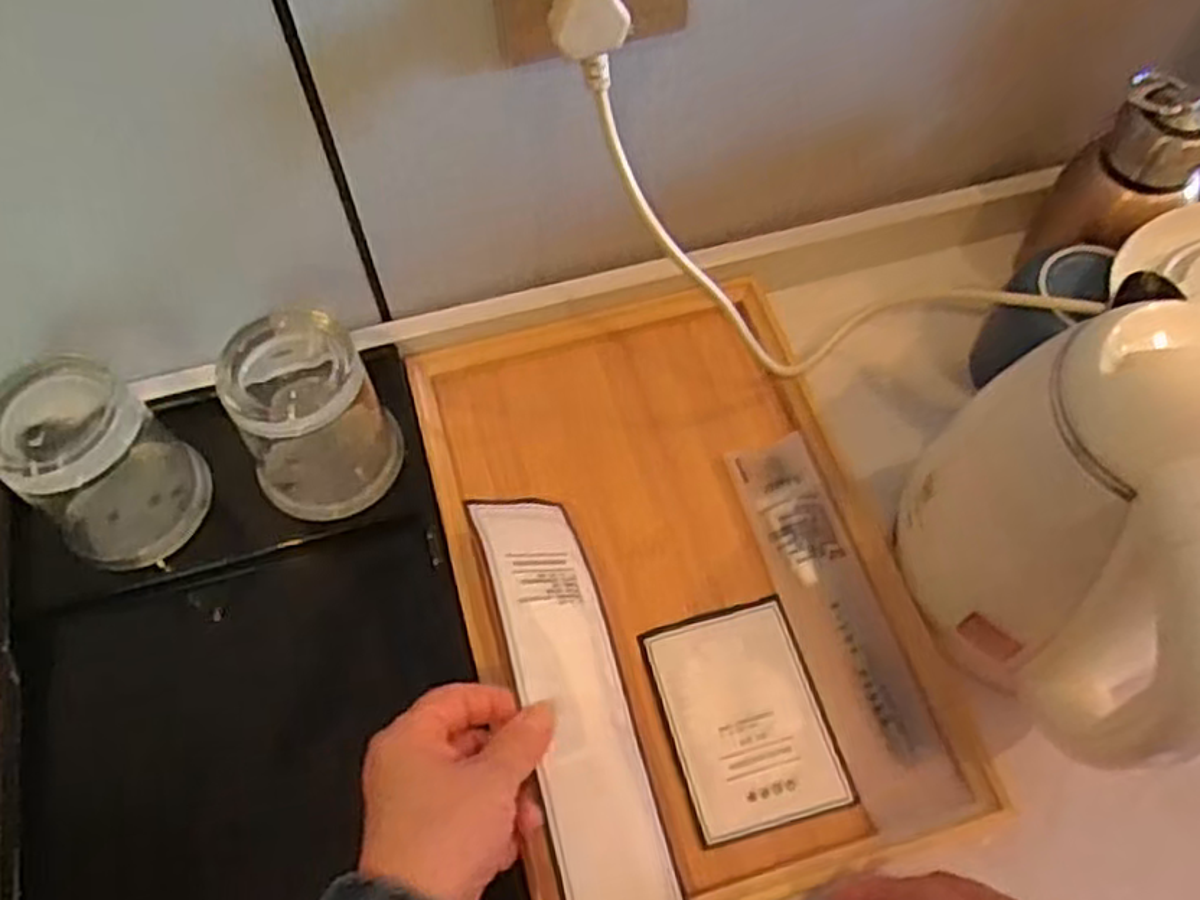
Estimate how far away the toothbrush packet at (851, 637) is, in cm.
48.4
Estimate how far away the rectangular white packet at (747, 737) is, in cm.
46.7
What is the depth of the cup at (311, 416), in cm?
49.0
